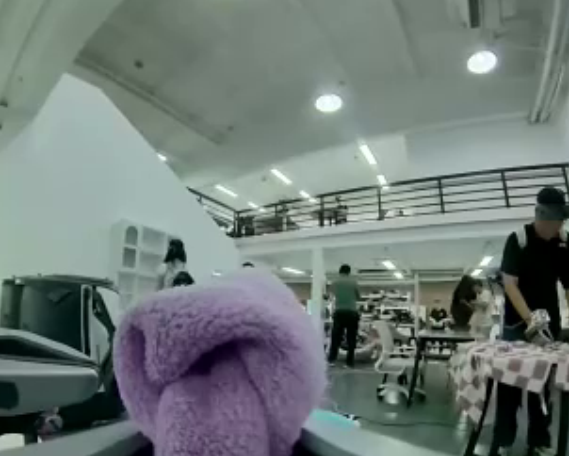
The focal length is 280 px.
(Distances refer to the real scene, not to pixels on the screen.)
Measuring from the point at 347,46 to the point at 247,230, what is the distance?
16.530 feet

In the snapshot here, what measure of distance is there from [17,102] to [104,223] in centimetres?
171.3

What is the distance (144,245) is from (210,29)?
175.31 inches

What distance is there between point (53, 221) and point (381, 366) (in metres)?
3.819

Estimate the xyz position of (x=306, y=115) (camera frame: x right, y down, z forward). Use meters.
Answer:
(0.590, -2.836, 7.247)

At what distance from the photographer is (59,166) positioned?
100.10 inches

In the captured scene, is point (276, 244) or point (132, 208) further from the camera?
point (276, 244)

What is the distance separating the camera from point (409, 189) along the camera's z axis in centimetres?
597.8

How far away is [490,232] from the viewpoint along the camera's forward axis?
4862mm

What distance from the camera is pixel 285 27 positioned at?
5.047m

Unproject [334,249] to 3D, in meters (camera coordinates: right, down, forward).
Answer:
(1.134, 0.473, 6.518)

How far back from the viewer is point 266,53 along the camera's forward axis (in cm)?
561.9

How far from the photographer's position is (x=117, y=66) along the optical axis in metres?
5.537

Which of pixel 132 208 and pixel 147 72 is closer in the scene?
pixel 132 208

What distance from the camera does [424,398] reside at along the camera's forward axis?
2674 mm

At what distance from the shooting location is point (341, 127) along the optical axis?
6.911 metres

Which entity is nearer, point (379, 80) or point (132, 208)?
point (132, 208)
